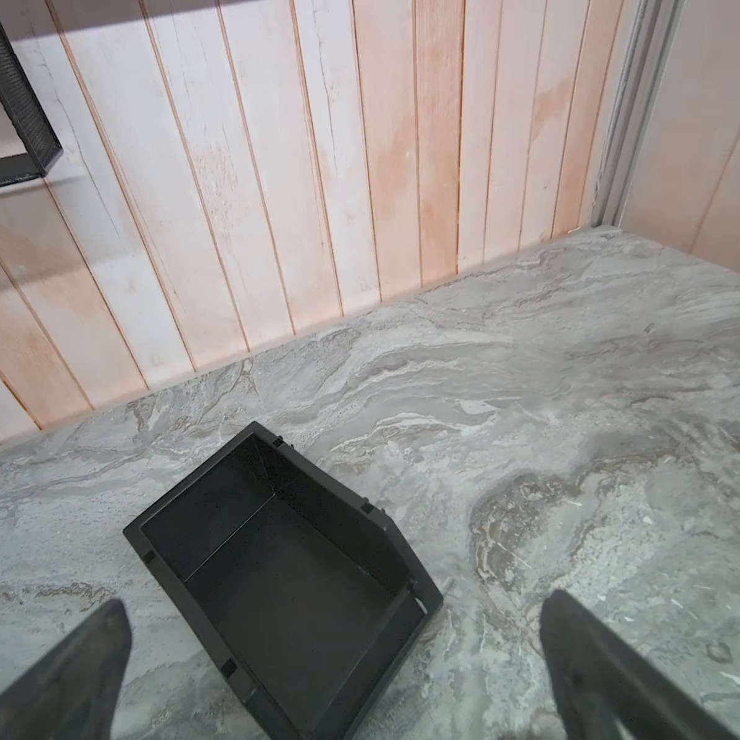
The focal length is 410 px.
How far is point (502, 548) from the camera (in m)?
0.312
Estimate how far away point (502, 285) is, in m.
0.567
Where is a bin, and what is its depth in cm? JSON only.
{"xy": [280, 576], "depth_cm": 32.0}
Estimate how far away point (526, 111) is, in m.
0.539
